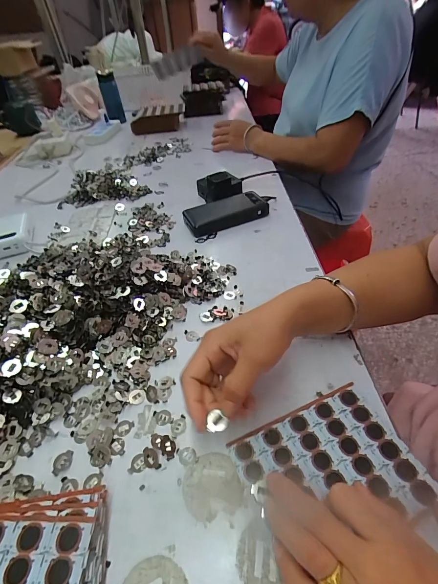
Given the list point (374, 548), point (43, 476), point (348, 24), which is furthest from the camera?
point (348, 24)

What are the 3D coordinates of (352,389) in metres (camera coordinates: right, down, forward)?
(0.142, 0.103, 0.318)

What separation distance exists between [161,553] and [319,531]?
129mm

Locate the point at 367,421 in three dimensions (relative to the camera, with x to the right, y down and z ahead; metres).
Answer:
(0.145, 0.127, 0.293)

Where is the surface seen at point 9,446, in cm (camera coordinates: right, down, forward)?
(-21.3, 15.7, 30.5)

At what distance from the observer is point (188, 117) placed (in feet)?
3.756

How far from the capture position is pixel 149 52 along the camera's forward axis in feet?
4.440

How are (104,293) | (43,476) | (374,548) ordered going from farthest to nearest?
(104,293) → (43,476) → (374,548)

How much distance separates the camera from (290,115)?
2.835 ft

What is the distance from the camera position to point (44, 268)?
0.428 metres

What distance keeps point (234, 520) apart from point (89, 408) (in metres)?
0.187

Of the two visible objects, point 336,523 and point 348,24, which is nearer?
point 336,523

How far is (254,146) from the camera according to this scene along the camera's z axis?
0.819 meters

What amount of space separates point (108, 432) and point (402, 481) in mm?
277

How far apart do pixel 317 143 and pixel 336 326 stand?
1.657 feet

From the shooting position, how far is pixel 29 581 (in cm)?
20.4

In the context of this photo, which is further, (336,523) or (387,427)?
(387,427)

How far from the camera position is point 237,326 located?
11.17 inches

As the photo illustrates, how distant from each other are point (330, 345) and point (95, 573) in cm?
30.1

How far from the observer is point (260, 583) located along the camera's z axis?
0.222 meters

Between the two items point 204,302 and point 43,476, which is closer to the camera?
point 43,476

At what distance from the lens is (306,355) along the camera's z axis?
0.353 metres

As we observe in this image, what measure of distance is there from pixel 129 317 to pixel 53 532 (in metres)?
0.225
